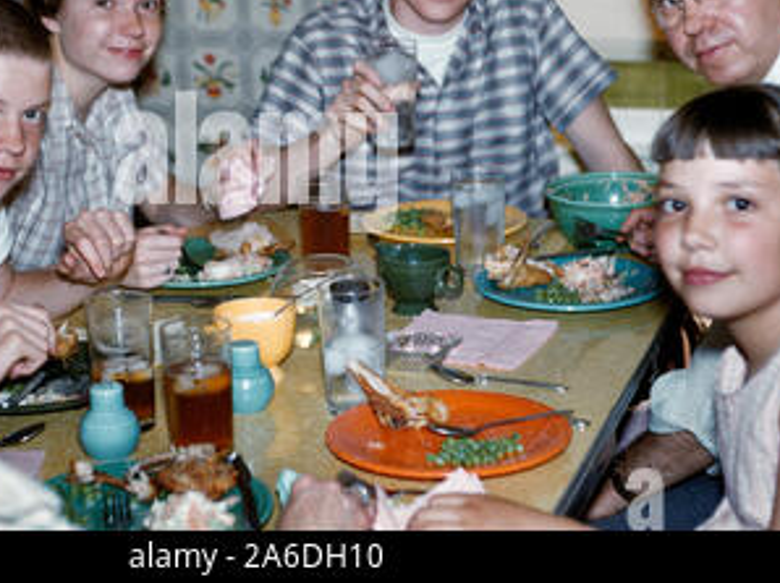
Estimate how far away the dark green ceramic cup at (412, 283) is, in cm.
220.3
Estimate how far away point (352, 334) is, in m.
1.89
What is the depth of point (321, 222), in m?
2.47
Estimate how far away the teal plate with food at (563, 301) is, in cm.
227.0
